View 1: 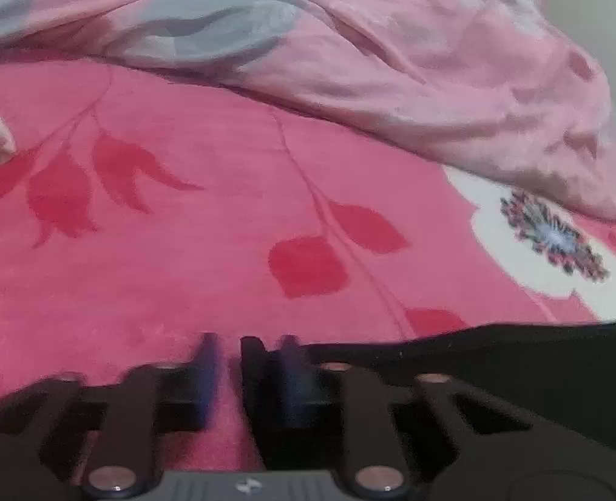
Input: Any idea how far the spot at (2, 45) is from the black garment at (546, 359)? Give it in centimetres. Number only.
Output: 45.4
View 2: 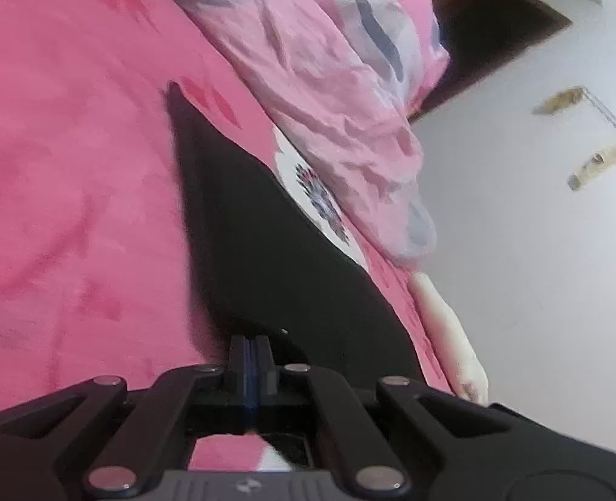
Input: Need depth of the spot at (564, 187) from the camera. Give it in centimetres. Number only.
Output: 181.4
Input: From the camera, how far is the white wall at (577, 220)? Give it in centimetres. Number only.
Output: 172.5
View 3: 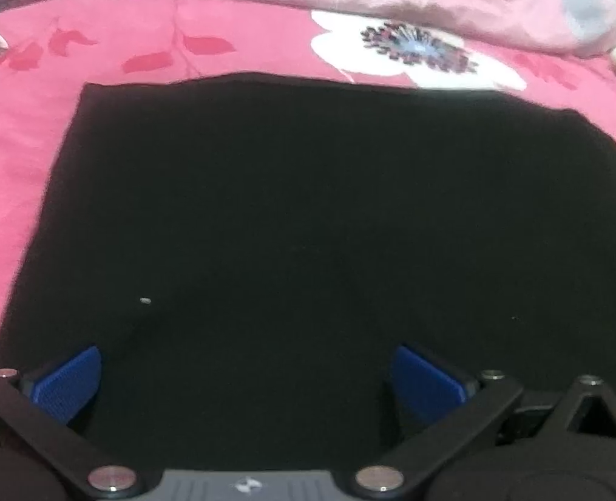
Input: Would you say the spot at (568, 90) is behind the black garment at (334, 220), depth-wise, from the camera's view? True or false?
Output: true
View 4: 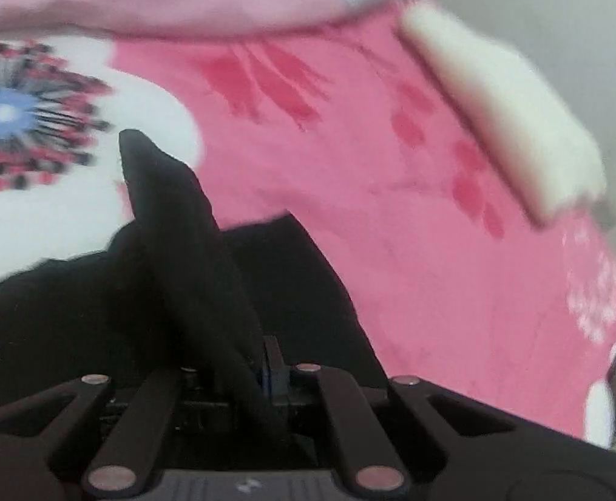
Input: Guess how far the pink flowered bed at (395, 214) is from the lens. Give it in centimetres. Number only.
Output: 33.4
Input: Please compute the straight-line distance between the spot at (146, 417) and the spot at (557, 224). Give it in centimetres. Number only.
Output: 50.7
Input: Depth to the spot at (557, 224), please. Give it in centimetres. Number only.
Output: 46.6
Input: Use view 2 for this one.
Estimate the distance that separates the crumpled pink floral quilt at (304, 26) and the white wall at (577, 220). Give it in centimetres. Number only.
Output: 157.9
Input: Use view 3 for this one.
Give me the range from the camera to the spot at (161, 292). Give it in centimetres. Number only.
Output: 17.6
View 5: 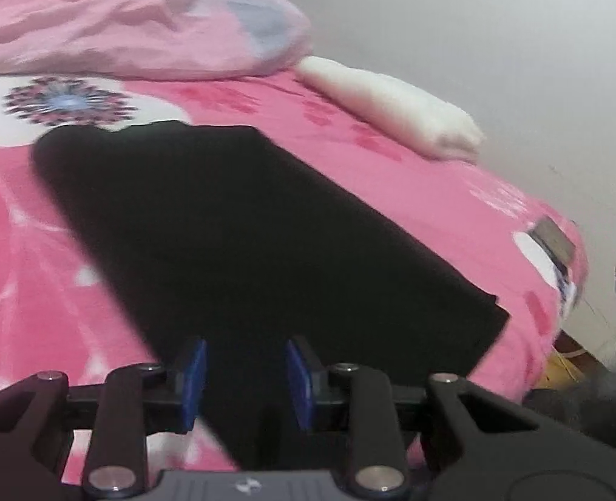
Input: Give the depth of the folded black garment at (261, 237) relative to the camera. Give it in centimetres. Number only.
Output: 28.8
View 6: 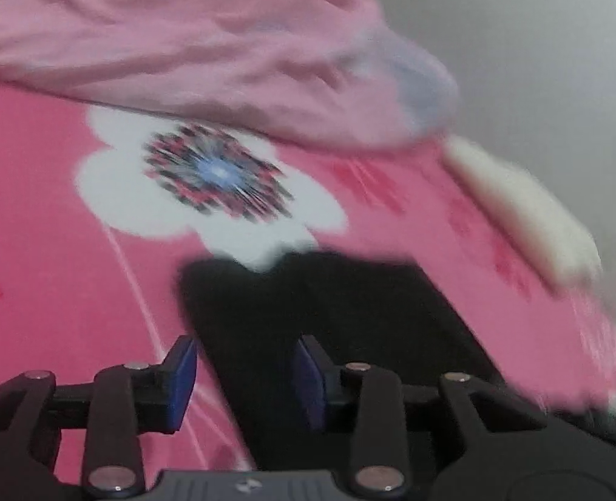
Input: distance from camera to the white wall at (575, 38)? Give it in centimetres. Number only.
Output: 123.2
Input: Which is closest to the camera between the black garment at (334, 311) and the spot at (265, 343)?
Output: spot at (265, 343)
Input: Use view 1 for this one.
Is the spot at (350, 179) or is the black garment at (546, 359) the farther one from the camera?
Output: spot at (350, 179)
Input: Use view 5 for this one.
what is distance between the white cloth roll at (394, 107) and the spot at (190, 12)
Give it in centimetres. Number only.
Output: 33.3
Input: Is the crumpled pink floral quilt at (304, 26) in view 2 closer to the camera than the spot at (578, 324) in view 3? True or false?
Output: false
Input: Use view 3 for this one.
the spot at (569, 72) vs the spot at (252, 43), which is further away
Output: spot at (569, 72)
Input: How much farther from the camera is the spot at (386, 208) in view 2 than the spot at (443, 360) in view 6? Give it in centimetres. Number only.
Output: 54.5
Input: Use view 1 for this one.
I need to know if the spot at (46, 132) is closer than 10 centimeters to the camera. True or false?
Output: false
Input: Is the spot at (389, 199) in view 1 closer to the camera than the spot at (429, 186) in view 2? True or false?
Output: true
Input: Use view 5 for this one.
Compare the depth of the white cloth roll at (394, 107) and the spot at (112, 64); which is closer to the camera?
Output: spot at (112, 64)
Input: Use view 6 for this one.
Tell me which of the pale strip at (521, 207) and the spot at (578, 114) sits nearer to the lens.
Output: pale strip at (521, 207)
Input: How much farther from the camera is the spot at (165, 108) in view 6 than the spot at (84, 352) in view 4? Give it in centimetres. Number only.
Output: 22.0
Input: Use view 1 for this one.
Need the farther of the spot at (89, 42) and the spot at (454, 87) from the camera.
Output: spot at (454, 87)
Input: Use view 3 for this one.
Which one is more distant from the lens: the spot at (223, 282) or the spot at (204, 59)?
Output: spot at (204, 59)
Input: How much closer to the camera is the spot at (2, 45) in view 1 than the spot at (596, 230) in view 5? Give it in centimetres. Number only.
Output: 97.6
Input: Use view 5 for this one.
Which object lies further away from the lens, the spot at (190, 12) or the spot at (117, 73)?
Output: spot at (190, 12)
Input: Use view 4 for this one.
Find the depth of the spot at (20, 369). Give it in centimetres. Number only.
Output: 15.5
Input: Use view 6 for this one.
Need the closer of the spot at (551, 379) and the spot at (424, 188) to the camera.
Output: spot at (551, 379)
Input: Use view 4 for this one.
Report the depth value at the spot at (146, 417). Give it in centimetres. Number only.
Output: 7.7
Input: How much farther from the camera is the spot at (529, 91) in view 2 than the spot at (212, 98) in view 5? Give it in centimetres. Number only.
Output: 156.7
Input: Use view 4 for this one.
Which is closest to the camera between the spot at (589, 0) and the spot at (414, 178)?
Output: spot at (414, 178)
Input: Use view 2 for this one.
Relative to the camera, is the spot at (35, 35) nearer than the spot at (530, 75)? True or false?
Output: true
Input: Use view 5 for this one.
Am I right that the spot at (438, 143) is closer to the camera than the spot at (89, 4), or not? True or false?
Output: false
